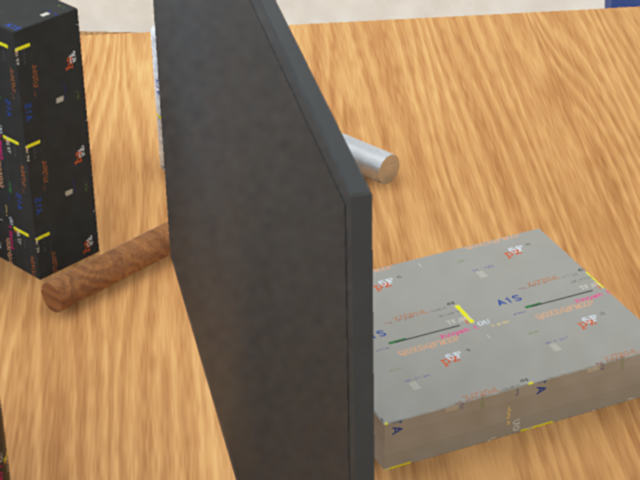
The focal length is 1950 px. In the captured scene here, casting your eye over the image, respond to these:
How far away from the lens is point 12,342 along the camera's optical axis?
1.465 metres

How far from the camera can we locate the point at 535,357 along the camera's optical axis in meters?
1.363

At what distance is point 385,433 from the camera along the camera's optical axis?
130.1 centimetres

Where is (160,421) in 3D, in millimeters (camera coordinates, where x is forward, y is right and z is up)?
(1373, -112, -128)

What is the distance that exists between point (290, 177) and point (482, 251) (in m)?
0.665

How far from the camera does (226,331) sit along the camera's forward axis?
1.136 metres

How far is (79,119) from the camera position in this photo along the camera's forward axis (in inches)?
59.51

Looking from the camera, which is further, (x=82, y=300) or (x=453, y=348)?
(x=82, y=300)

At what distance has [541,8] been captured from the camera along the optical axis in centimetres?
401.1

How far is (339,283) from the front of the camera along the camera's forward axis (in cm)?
75.5

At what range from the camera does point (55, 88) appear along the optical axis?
148.3 cm

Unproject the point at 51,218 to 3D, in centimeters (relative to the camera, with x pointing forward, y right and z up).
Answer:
(152.7, -21.0, 1.7)

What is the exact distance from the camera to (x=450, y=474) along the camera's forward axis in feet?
4.307

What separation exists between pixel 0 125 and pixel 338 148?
0.795 meters

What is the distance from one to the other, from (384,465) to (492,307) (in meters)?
0.169

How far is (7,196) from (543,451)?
47.8cm

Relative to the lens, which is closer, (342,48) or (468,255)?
(468,255)

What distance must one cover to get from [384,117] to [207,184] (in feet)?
2.152

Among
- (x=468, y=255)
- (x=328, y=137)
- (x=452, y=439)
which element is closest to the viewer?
(x=328, y=137)

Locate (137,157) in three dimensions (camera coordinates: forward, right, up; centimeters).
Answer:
(171.9, -16.1, 7.3)

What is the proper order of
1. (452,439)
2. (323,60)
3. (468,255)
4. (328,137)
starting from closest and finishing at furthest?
1. (328,137)
2. (452,439)
3. (468,255)
4. (323,60)

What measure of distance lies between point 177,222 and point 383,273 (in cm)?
19.8

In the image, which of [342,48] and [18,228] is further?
[342,48]
